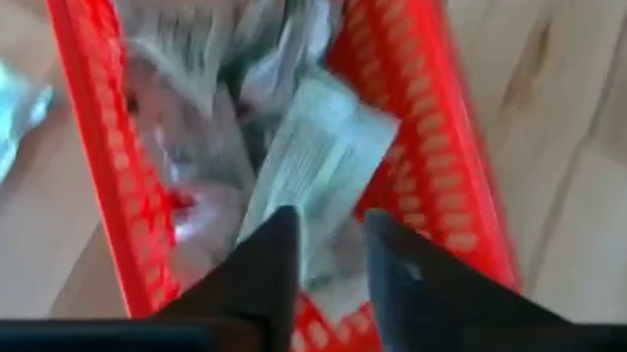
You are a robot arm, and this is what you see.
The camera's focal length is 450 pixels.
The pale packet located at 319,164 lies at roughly 15.0 centimeters from the camera.
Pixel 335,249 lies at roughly 16.0 centimeters from the camera.
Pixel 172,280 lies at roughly 14.6 centimeters from the camera.
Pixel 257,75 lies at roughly 16.0 centimeters from the camera.
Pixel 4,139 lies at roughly 16.0 centimeters from the camera.
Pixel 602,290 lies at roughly 22.4 centimeters from the camera.
